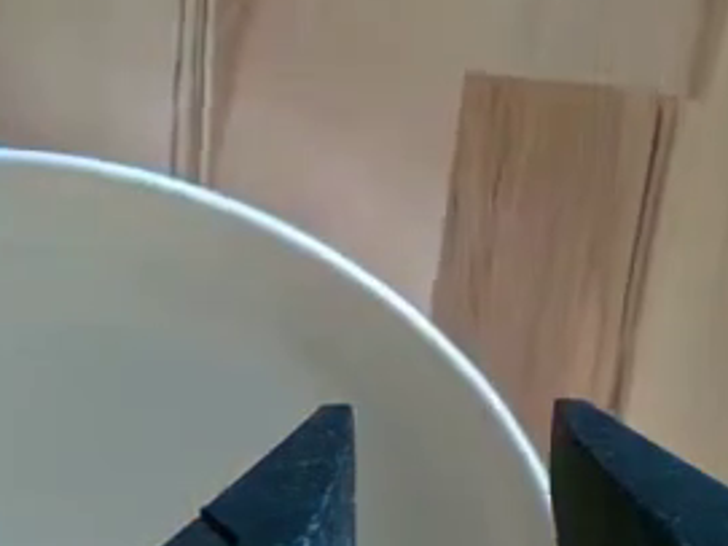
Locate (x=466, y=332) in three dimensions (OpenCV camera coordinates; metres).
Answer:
(0.020, 0.012, 0.173)

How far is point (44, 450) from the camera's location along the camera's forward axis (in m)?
0.176

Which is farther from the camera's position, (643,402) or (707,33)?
(643,402)

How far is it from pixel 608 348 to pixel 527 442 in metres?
0.026

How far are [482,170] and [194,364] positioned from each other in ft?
0.217

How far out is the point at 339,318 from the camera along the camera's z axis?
163mm

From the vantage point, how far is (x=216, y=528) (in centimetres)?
7.1

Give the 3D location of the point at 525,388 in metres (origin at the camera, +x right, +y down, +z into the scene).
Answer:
(0.033, 0.024, 0.178)

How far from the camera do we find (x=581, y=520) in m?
0.088

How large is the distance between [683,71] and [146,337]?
110mm

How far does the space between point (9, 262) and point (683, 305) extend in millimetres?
128

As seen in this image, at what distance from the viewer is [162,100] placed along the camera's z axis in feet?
0.515

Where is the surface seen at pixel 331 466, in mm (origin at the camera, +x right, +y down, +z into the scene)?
(-3, 19, 83)

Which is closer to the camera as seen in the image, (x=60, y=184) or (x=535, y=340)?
(x=60, y=184)

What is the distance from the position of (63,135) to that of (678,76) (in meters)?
0.112

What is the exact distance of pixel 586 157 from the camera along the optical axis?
0.527 ft

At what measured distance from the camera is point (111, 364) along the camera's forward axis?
6.62 inches

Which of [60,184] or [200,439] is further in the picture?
[200,439]

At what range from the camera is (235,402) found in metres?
0.171

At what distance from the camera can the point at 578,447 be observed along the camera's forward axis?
8.9 cm

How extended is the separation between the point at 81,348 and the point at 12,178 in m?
0.036
